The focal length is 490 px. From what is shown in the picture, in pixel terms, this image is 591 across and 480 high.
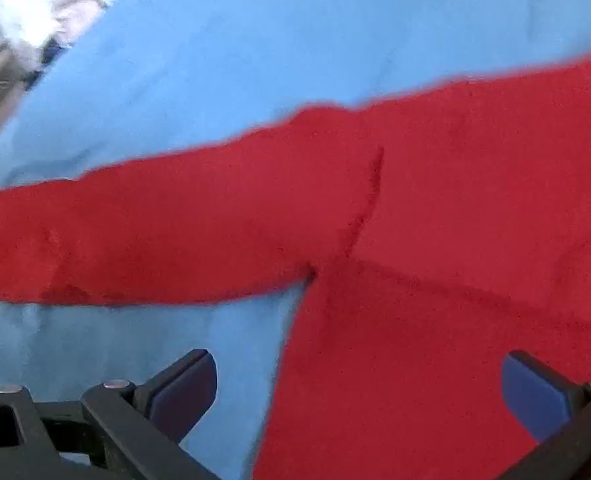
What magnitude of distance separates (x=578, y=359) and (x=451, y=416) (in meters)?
0.069

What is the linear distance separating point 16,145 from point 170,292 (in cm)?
37.5

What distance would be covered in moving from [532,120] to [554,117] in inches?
0.62

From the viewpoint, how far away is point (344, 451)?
0.217 meters

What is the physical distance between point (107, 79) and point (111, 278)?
0.321 m

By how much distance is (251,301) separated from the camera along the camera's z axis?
0.298m

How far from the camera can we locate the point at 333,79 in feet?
1.358

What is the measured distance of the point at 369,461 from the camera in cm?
20.9

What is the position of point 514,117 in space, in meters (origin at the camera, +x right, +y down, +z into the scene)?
(0.147, -0.085, 0.306)

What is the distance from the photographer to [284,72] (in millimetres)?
444

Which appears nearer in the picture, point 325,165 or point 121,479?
point 121,479

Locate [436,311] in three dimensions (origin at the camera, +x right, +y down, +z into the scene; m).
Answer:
(0.073, 0.037, 0.250)

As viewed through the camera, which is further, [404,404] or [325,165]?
[325,165]

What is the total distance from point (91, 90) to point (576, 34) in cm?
52.8

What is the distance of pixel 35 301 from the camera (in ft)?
1.158

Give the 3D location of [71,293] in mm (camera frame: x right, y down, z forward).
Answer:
(-170, 38, 344)

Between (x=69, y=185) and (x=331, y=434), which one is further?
(x=69, y=185)

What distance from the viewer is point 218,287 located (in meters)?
0.308

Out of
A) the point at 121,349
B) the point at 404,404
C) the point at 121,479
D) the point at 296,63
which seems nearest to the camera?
the point at 121,479

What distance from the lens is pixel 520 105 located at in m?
0.311

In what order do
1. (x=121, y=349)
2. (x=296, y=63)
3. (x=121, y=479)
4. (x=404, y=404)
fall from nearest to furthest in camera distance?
1. (x=121, y=479)
2. (x=404, y=404)
3. (x=121, y=349)
4. (x=296, y=63)

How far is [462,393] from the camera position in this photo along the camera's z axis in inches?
8.44

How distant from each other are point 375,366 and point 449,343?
3.9 centimetres
